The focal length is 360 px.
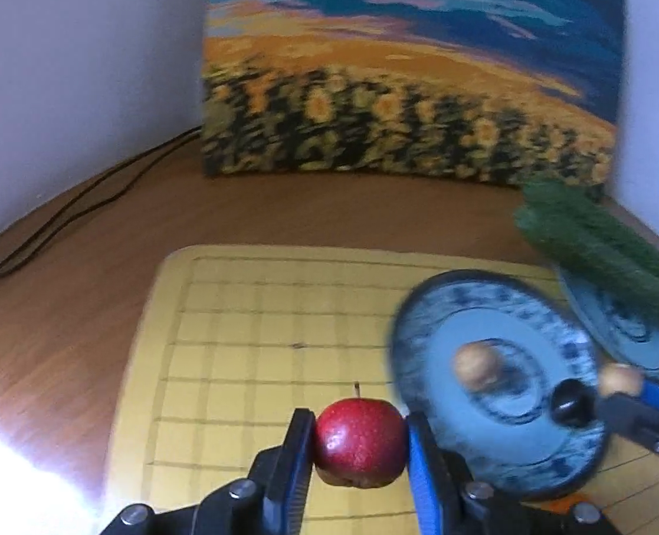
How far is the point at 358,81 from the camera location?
11.80 inches

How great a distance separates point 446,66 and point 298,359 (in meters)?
0.30

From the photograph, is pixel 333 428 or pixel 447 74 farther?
pixel 447 74

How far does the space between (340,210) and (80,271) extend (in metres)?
0.21

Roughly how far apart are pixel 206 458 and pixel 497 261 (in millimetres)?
242

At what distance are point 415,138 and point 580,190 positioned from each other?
248 millimetres

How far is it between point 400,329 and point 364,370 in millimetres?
29

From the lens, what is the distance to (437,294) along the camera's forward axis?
0.21 m

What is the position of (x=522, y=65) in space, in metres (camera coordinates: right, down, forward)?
(0.198, -0.230, 0.306)

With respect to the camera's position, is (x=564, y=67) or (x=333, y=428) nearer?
(x=333, y=428)

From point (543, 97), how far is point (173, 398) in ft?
1.45

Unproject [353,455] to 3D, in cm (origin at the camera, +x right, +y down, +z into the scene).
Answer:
(0.7, 5.6, 9.7)

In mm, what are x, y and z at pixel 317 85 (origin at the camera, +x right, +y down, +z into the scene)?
(-13, -165, 296)

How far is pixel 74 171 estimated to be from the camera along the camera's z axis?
0.30m

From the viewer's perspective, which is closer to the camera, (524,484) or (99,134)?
(524,484)

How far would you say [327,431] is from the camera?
10.3 cm

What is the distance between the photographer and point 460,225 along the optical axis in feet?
0.97

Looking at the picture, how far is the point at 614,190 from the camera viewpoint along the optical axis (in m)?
0.43

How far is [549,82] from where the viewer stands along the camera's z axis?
0.32 meters

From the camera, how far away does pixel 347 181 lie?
0.33m

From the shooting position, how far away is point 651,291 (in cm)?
19.7

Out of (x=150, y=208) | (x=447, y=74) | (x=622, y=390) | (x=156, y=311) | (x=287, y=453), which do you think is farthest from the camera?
(x=447, y=74)

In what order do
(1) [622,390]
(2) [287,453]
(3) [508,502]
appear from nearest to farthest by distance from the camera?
(3) [508,502], (2) [287,453], (1) [622,390]
